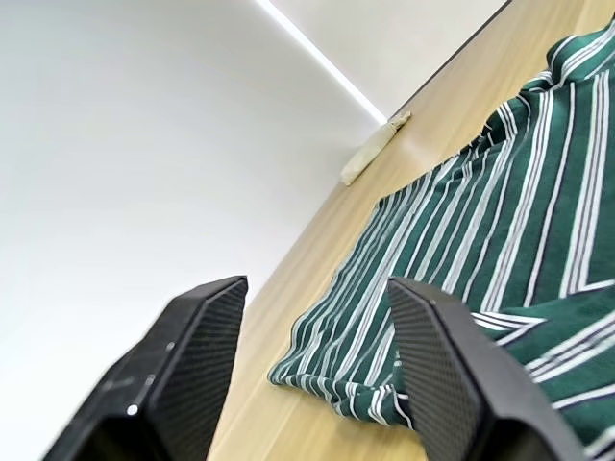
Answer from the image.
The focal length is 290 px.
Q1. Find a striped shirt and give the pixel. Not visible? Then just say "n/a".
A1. [500, 221]

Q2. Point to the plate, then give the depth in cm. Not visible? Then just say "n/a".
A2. n/a

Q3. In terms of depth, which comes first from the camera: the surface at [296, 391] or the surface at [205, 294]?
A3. the surface at [205, 294]

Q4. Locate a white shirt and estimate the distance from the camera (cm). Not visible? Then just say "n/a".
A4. n/a

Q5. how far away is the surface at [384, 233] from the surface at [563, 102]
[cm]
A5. about 21.0 cm

